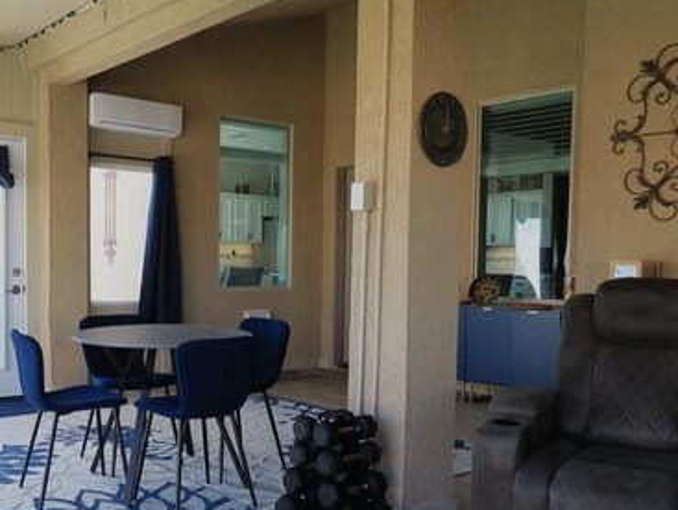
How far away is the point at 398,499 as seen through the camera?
3.27m

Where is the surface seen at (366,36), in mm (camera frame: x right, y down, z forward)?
(115, -975, 3468)

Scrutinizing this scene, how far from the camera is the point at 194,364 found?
332cm

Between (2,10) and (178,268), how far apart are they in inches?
102

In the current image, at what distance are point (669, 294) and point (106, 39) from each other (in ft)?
13.0

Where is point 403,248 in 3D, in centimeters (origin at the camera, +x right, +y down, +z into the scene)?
(27, -2, 329)

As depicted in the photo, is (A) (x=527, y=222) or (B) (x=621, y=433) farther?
(A) (x=527, y=222)

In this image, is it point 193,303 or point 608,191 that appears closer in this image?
point 608,191

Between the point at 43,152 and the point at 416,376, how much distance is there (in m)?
4.15

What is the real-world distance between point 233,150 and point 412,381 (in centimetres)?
457

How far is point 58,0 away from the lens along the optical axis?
4873mm

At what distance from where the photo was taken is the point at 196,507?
11.6 feet

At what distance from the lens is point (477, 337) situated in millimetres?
6149

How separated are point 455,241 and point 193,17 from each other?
7.05ft

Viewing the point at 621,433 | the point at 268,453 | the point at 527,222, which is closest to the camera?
the point at 621,433

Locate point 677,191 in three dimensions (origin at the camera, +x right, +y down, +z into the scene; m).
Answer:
(2.14, -0.39, 5.06)

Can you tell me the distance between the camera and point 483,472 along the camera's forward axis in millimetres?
2752

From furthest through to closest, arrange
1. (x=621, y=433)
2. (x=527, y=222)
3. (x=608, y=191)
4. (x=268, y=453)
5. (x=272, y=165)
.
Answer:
(x=272, y=165)
(x=527, y=222)
(x=608, y=191)
(x=268, y=453)
(x=621, y=433)

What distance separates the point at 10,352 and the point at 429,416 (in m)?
4.13

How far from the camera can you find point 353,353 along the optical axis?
3485 millimetres

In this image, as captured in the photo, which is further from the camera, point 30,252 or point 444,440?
point 30,252

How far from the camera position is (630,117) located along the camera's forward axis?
5.30m

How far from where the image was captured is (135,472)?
3.55 m
